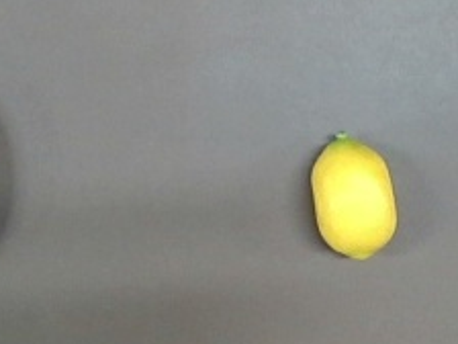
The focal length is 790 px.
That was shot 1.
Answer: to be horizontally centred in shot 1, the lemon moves left.
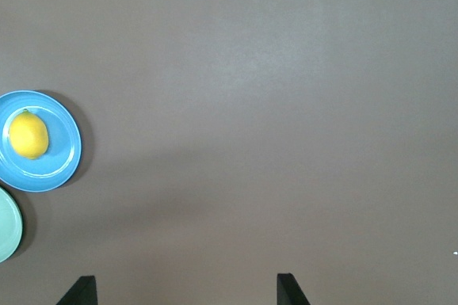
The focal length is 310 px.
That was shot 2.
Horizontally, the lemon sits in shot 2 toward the left.
